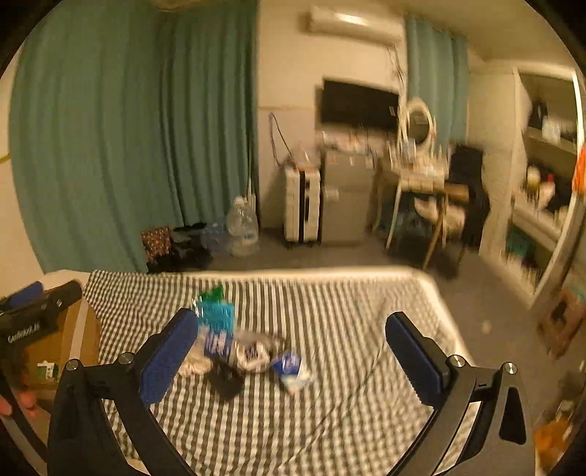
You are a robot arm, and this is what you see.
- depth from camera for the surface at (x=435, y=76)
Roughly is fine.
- roughly 1.43 m
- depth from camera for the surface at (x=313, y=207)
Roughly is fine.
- roughly 1.75 m
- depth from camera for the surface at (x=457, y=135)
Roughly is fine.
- roughly 1.74 m
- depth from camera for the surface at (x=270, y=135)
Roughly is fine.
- roughly 1.81 m
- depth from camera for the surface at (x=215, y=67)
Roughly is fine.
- roughly 1.47 m
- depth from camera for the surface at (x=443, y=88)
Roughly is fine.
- roughly 1.49 m
